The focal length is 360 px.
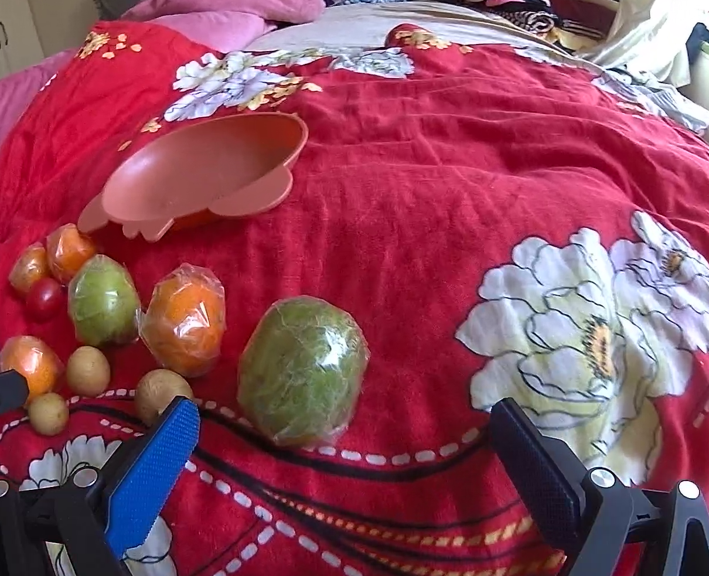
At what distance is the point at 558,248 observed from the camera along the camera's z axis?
5.92 inches

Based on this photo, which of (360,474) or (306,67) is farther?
(306,67)

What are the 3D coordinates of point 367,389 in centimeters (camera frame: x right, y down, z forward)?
(0.5, 3.7, 12.8)

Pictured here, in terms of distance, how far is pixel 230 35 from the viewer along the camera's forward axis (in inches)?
23.01

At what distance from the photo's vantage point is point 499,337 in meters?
0.129

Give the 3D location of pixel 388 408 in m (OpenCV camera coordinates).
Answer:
(0.012, 0.043, 0.122)

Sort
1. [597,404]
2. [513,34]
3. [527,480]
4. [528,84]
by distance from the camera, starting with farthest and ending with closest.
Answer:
[513,34] > [528,84] > [597,404] > [527,480]

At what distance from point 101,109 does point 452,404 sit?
509mm

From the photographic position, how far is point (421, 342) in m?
0.135

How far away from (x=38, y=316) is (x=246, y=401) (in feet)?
0.580

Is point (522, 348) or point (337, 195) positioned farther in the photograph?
point (337, 195)

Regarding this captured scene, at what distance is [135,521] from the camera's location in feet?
0.198

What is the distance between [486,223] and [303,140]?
119 mm

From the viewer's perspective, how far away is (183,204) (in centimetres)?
22.2

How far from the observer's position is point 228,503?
101 mm

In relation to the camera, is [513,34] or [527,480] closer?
[527,480]

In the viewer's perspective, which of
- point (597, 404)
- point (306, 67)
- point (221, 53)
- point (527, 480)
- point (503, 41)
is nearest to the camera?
point (527, 480)

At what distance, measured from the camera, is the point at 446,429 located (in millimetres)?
114

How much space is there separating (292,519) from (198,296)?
0.303 feet

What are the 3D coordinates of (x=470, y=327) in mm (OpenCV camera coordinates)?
(45, 15, 134)

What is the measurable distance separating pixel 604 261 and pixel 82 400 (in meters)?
0.271

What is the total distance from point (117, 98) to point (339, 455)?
50.6cm

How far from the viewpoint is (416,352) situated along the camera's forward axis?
13.3cm
